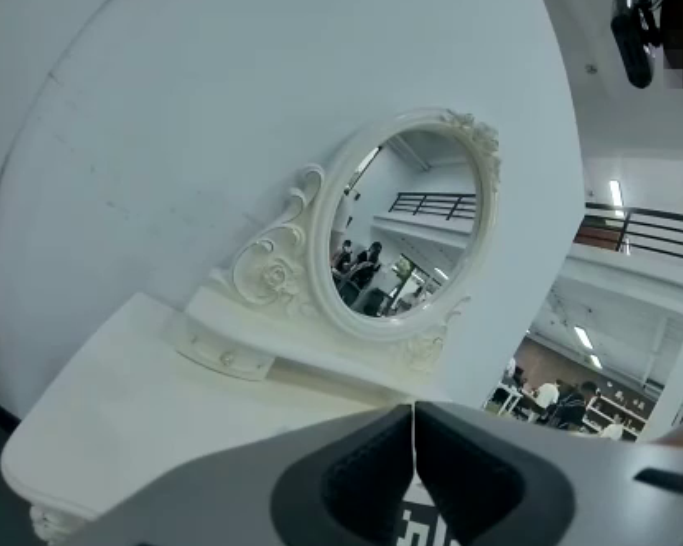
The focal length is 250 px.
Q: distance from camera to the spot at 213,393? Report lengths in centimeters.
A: around 38.0 cm
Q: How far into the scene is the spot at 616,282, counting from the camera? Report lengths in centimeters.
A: around 164.8 cm
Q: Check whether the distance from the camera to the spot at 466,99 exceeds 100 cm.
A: no
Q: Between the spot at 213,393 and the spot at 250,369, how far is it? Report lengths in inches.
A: around 3.5 in
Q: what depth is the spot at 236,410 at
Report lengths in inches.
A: around 14.7 in
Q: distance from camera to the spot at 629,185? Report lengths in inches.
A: around 90.1 in
